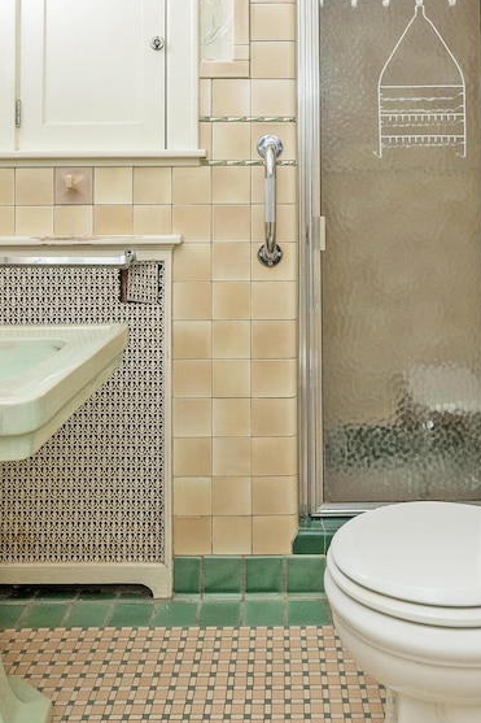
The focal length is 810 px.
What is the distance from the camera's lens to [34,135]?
7.66ft

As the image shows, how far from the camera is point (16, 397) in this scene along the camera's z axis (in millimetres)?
1317

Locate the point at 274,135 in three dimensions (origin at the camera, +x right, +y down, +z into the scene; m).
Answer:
(0.10, -0.64, 2.27)

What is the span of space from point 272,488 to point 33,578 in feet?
2.42

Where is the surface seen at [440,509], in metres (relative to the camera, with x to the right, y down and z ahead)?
(0.42, 0.31, 1.67)

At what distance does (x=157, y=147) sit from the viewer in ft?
7.57

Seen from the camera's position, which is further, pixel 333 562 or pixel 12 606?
pixel 12 606

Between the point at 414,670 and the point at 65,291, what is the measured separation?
1.46m

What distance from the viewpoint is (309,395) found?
2489mm

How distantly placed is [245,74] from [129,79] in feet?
1.10

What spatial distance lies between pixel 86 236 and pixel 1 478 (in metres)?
0.74

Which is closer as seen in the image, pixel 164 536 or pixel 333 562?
pixel 333 562

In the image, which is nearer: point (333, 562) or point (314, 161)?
point (333, 562)

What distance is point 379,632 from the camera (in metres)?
1.36

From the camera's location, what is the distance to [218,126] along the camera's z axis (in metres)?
2.29

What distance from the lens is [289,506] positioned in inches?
93.8

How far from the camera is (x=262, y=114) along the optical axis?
7.47 ft

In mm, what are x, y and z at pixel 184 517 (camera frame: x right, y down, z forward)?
(-159, 450, 2404)

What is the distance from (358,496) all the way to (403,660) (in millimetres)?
1188

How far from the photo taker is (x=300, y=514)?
98.7 inches

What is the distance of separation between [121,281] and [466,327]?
1056 mm
